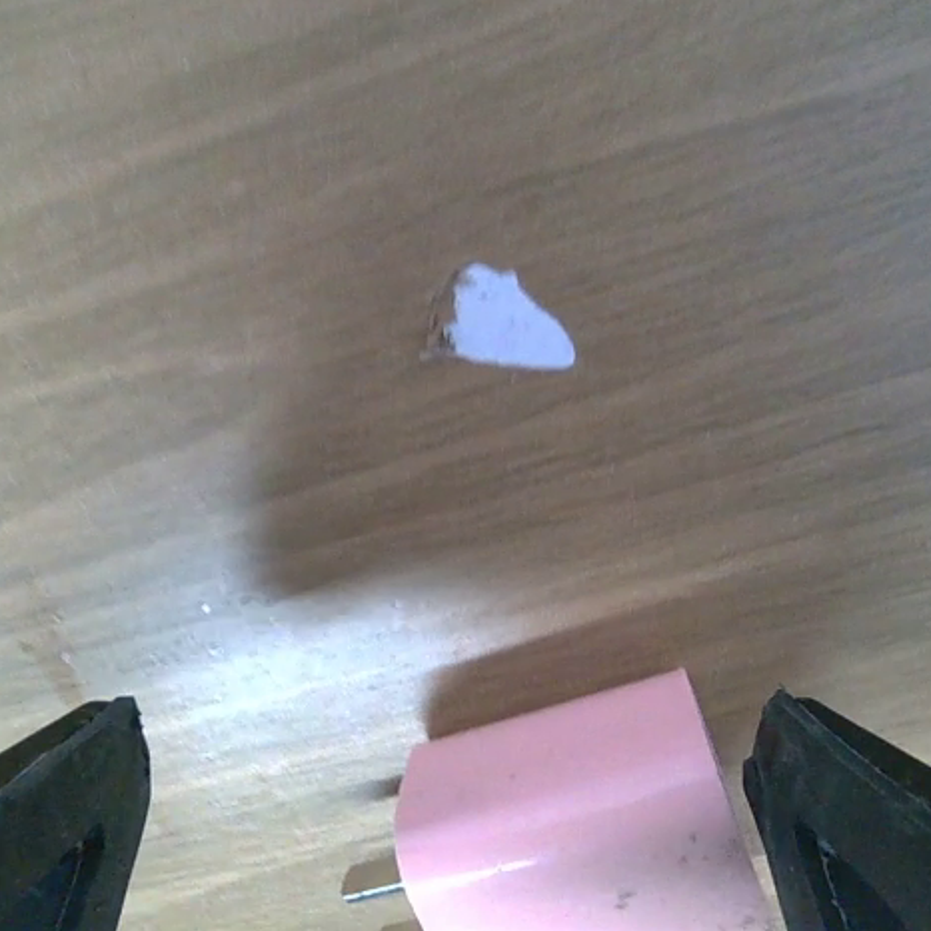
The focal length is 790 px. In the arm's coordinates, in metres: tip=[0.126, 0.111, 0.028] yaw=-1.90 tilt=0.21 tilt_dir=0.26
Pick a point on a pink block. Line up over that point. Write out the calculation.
Pink block: pixel (568, 826)
Going straight down, the gripper lands at: (469, 653)
Gap right in the image: about 0.015 m
Gap up in the image: about -0.009 m
Image right, in the arm's axes = (cos(yaw), sin(yaw)) = (cos(-1.90), sin(-1.90)) = (-0.323, -0.946)
Image up, in the arm's axes = (-sin(yaw), cos(yaw)) = (0.946, -0.323)
Move = gap right * image right + gap up * image up = 0.015 * (-0.323, -0.946) + (-0.009) * (0.946, -0.323) = (-0.013, -0.011) m
Target = tip + move = (0.126, 0.111) + (-0.013, -0.011) = (0.113, 0.100) m
Length of the move = sqrt((-0.013)^2 + (-0.011)^2) = 0.017 m
Lined up before the move (within 0.02 m)? 0.017 < 0.02, so yes
